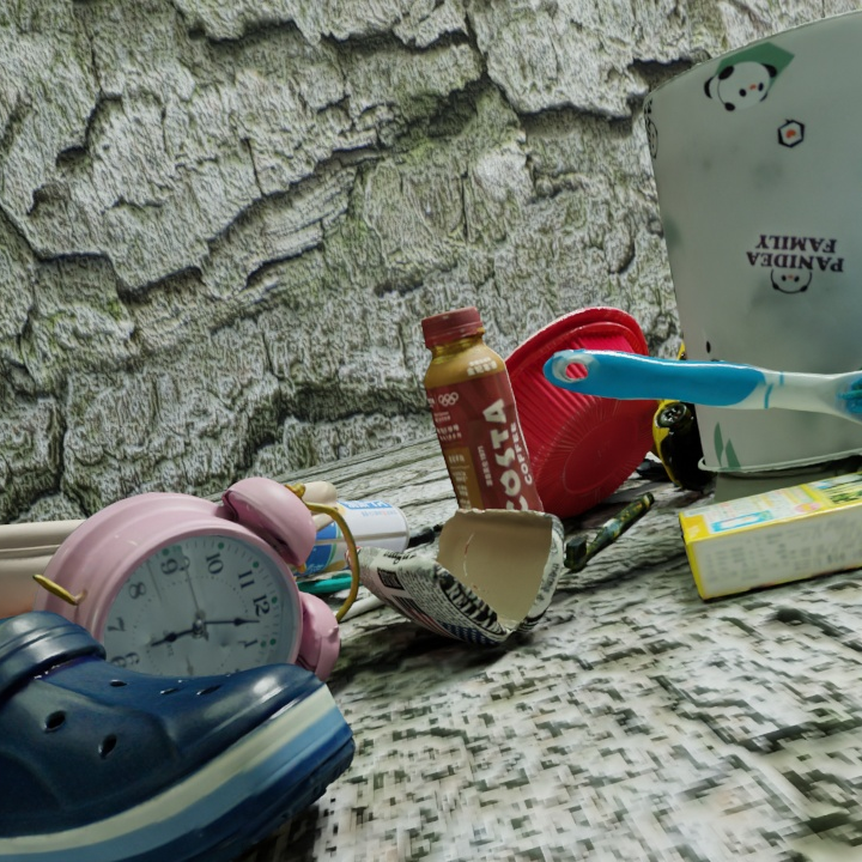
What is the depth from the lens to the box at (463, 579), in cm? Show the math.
Opposite edges: (359, 567), (562, 574)
Actual size across the line of sight ≈ 10.7 cm
Size in the image = √((562 - 359)² + (574 - 567)²) = 203 px
Focal length ≈ 1100 px
Distance = focal length · actual size / size in the image = 1100 · 10.7 / 203 = 58.0 cm
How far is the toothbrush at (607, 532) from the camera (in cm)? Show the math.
Opposite edges: (564, 566), (652, 493)
Actual size across the line of sight ≈ 7.8 cm
Size in the image = √((652 - 564)² + (566 - 493)²) = 114 px
Distance = focal length · actual size / size in the image = 1100 · 7.8 / 114 = 75.3 cm
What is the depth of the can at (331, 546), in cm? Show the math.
Opposite edges: (297, 573), (408, 537)
Actual size across the line of sight ≈ 8.8 cm
Size in the image = √((408 - 297)² + (573 - 537)²) = 117 px
Distance = focal length · actual size / size in the image = 1100 · 8.8 / 117 = 82.7 cm
